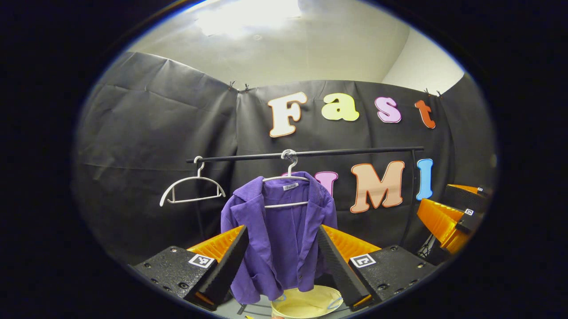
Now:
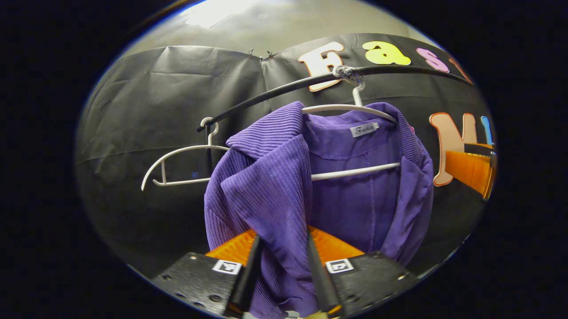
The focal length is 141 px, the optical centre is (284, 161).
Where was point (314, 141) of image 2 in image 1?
[265, 193]
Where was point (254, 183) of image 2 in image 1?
[244, 209]
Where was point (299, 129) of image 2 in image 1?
[261, 190]
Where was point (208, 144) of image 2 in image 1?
[198, 175]
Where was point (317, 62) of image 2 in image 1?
[281, 110]
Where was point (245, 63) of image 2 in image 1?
[225, 96]
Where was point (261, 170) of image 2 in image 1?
[247, 205]
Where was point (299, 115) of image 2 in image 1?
[261, 184]
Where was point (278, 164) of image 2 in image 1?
[253, 204]
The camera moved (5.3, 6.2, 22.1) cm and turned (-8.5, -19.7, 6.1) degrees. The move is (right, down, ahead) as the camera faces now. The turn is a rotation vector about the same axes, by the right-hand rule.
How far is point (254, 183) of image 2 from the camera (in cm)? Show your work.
In image 1: (244, 209)
Lens distortion: too large to triangulate
Estimated depth ≈ 10.5 cm
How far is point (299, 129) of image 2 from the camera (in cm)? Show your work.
In image 1: (261, 190)
Lens distortion: too large to triangulate
Estimated depth ≈ 11.4 cm
